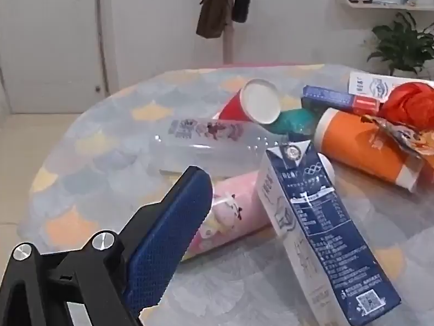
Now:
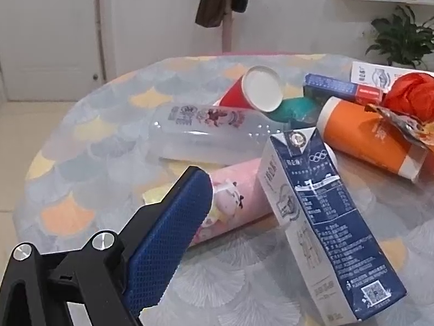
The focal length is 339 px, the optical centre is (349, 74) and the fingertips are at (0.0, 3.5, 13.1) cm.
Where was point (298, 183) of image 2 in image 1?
[293, 196]
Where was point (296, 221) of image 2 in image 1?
[293, 232]
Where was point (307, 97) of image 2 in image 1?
[305, 109]
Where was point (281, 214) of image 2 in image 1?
[278, 225]
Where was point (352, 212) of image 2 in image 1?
[347, 223]
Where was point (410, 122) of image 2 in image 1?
[407, 132]
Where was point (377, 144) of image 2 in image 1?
[374, 155]
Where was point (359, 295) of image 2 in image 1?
[354, 304]
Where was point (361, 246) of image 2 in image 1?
[356, 256]
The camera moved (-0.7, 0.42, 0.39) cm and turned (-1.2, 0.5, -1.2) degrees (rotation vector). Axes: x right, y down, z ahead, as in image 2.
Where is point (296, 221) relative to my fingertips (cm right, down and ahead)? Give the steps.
Same point in image 1: (293, 232)
Lens distortion: too large to triangulate
Depth by eye ~ 19.7 cm
Right of the camera ~ -3.3 cm
Down from the camera ~ 9.2 cm
Offset = (right, down, depth) - fingertips = (-3.3, 9.2, 19.7) - (0.0, 3.5, 13.1) = (-3.3, 5.7, 6.6) cm
If I closed now, would that point be between the fingertips? no
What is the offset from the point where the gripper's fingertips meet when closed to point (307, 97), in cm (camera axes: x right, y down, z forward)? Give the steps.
Same point in image 1: (305, 109)
Lens distortion: small
With the camera's turn undone = (305, 109) rotated by (1.2, -0.5, 1.2) degrees = (301, 101)
Shift in x = 301 - 307 = -6 px, too small to triangulate
Depth by eye ~ 39.3 cm
Right of the camera = (x - centre x) * depth / focal length = (307 - 349) * 39.3 / 339 = -4.9 cm
Down from the camera = (y - centre y) * depth / focal length = (97 - 74) * 39.3 / 339 = 2.7 cm
Offset = (right, down, depth) - fingertips = (-4.9, 2.7, 39.3) - (0.0, 3.5, 13.1) = (-4.9, -0.8, 26.2) cm
If I closed now, would that point be between the fingertips? no
